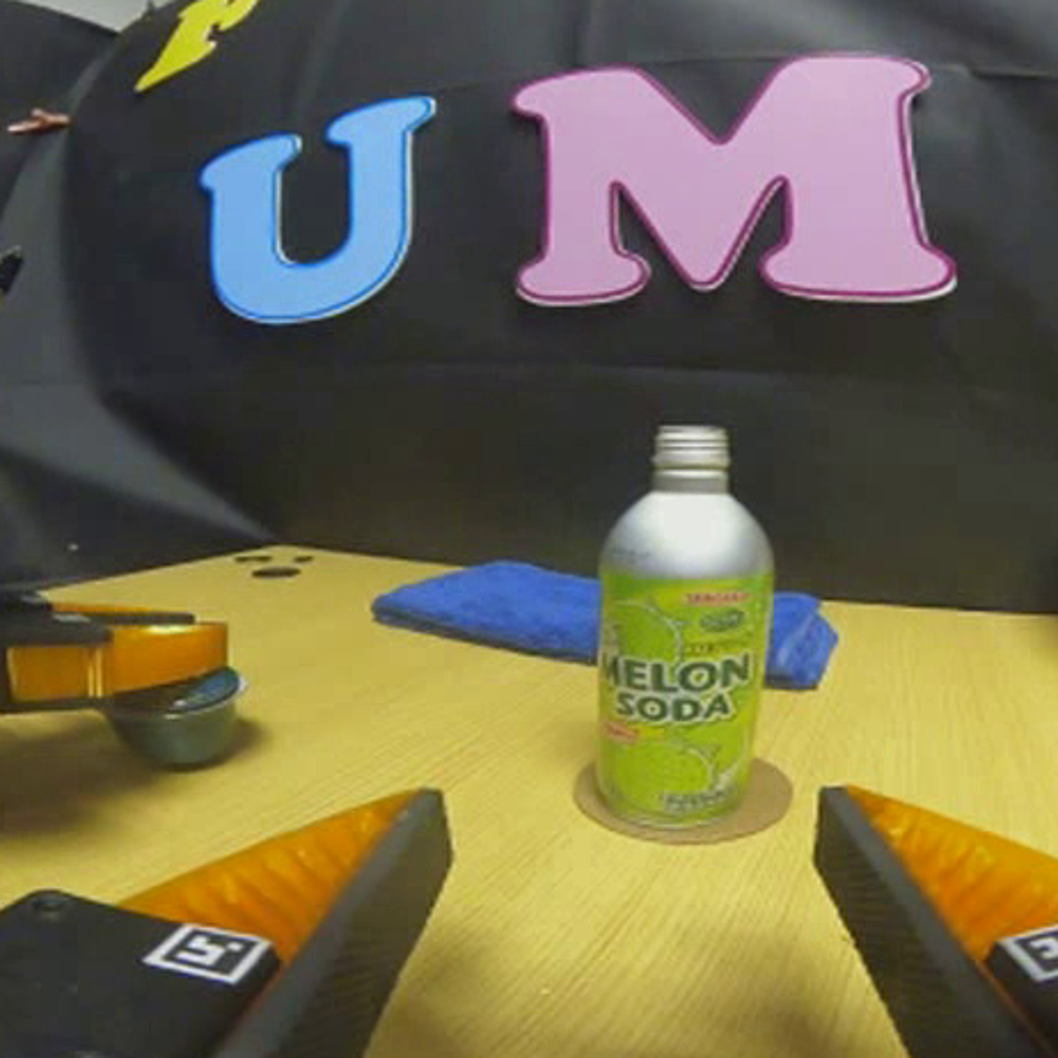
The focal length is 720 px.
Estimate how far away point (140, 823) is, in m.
0.26
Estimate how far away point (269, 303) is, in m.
0.72
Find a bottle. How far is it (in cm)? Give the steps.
Pixel: (683, 569)
Endpoints: (601, 624), (768, 628)
Size in the image = sqrt((768 - 601)^2 + (628 - 624)^2) = 167 px
Physical size ≈ 7.0 cm
Depth = focal length * physical size / size in the image = 720 * 7.0 / 167 = 30.2 cm
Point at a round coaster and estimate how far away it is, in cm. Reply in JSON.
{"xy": [766, 802], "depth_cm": 32.4}
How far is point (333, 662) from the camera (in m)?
0.50
